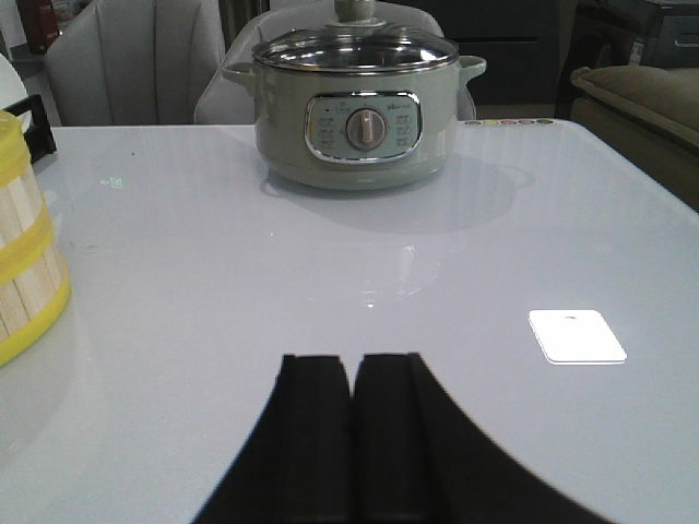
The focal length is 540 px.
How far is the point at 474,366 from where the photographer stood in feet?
1.182

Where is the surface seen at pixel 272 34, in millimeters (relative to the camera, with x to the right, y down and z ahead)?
(-136, -399, 1002)

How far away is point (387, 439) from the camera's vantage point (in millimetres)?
91

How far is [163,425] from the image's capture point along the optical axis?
0.324 m

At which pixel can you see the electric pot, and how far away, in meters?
(354,108), 0.537 meters

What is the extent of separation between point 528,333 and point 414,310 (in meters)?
0.084

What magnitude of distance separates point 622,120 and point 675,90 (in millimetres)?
143

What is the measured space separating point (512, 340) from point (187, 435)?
227 mm

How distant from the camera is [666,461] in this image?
298mm

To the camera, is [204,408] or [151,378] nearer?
[204,408]

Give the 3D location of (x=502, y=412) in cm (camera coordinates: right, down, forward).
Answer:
(9.5, 9.8, 32.7)

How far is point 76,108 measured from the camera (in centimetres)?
149.2

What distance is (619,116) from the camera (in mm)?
1406

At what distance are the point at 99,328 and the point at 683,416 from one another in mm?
398

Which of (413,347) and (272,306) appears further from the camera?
(272,306)

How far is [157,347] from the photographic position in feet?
1.264

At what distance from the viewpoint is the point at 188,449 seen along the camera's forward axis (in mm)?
309

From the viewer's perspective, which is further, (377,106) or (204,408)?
(377,106)
